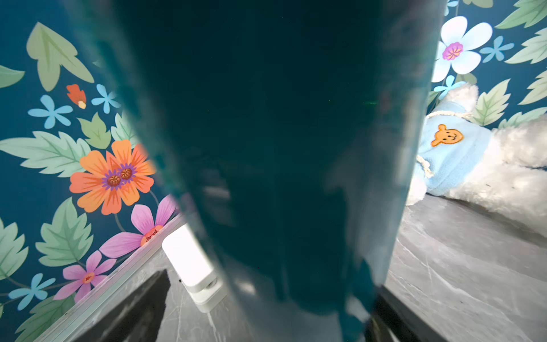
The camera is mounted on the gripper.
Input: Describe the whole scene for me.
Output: A big, out-of-focus dark teal object is very close to the camera, with dark gripper parts at the bottom edge. Behind it are a grey surface, a small white object on the left and a fluffy white plush toy lying on the right. The backdrop is dark blue with colourful flowers and green leaves.
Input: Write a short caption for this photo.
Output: A large, blurry teal object fills the middle of the view in front of a floral backdrop.
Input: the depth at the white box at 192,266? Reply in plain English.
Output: From the viewpoint of this photo, the white box at 192,266 is 7.3 inches away.
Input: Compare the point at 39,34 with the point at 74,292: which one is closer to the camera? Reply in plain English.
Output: Comparing the point at 39,34 and the point at 74,292, the smaller distance from the camera belongs to the point at 39,34.
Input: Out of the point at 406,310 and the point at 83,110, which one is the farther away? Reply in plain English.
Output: In terms of distance to the camera, between the point at 406,310 and the point at 83,110 the larger belongs to the point at 83,110.
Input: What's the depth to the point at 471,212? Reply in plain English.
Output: The camera's distance to the point at 471,212 comes out to 10.9 inches.
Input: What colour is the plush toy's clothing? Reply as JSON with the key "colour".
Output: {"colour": "light blue"}
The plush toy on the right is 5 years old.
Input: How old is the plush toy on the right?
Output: 5 years old
